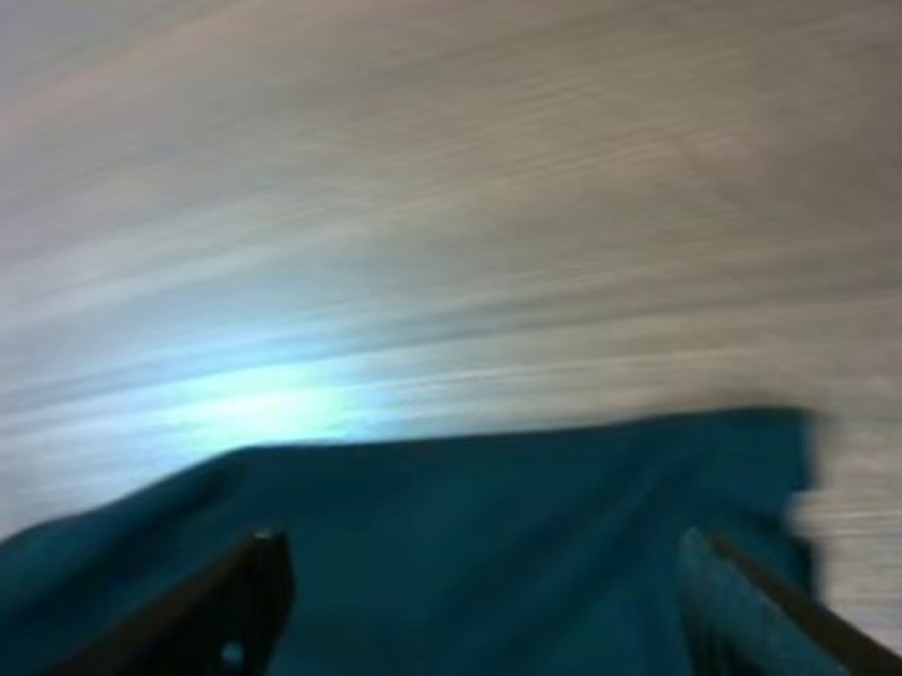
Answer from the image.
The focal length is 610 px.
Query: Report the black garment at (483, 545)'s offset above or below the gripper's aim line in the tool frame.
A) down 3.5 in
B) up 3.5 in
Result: A) down 3.5 in
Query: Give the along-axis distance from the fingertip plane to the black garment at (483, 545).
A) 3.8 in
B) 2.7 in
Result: A) 3.8 in
